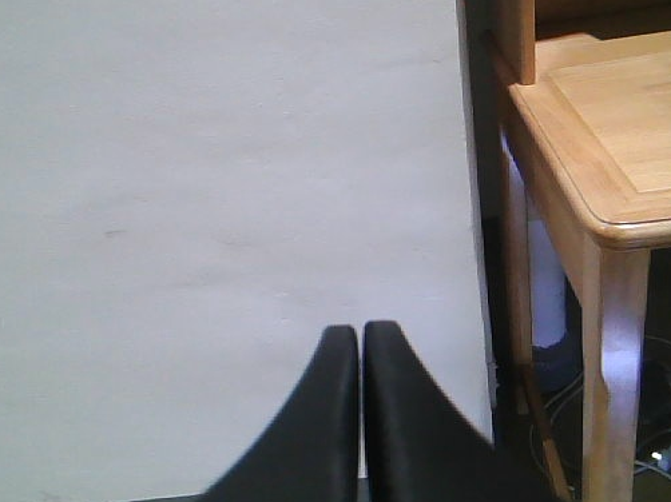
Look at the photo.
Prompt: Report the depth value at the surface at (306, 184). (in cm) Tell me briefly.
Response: I'd estimate 81.0 cm.

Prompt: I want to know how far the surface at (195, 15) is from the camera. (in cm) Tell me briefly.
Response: The surface at (195, 15) sits about 69.6 cm away.

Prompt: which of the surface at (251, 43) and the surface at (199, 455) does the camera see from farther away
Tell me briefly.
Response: It would be the surface at (199, 455).

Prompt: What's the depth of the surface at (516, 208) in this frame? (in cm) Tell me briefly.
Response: I'd estimate 101.3 cm.

